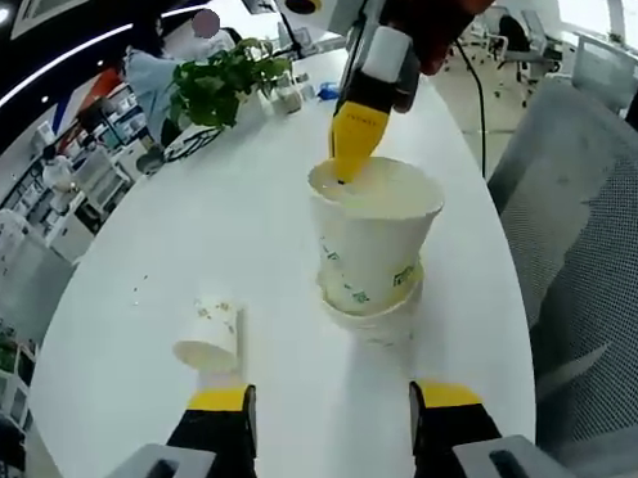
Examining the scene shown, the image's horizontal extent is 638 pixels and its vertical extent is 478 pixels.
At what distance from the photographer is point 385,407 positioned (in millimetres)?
200

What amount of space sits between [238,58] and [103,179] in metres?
2.518

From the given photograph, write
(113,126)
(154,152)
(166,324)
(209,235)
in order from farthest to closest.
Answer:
1. (113,126)
2. (154,152)
3. (209,235)
4. (166,324)

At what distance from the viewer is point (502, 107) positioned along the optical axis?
74.27 inches

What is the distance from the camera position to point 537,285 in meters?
0.246

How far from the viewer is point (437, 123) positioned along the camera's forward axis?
48.2 cm

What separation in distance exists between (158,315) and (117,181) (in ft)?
9.125

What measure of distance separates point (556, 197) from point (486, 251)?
120 millimetres

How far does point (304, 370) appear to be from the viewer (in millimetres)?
249

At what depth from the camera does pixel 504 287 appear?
9.11 inches

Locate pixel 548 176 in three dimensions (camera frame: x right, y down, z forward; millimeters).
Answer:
(281, -85, 240)

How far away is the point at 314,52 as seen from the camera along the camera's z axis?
3.010 metres

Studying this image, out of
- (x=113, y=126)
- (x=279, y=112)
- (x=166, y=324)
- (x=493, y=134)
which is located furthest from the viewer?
(x=113, y=126)

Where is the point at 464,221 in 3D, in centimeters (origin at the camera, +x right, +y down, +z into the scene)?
(18.2, -2.4, 30.5)

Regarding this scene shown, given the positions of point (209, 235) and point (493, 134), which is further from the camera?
point (493, 134)

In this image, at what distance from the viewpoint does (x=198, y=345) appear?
0.819 feet

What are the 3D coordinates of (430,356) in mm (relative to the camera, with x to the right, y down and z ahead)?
(102, 107, 217)

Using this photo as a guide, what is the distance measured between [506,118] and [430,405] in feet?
8.280

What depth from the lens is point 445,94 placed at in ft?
7.586

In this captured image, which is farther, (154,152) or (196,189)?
(154,152)

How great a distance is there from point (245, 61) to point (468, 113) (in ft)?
6.842

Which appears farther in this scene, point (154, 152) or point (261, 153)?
point (154, 152)

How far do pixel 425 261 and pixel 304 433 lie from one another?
22.1 cm
